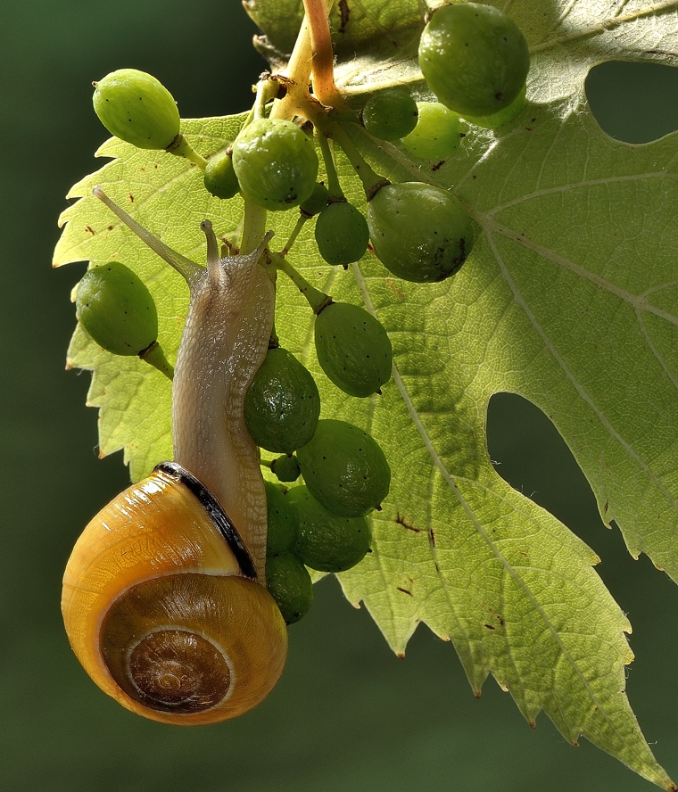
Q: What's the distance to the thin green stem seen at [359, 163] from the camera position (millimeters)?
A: It's 117 millimeters away.
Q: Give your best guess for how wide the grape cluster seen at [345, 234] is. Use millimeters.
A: 35 millimeters
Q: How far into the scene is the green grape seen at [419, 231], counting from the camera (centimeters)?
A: Around 11.2 centimeters.
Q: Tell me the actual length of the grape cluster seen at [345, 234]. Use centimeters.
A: 5.8 centimeters, roughly.
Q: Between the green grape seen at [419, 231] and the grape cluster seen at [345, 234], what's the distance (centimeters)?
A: 0.8 centimeters or so.
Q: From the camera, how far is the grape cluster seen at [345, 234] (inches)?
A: Close to 4.6 inches.
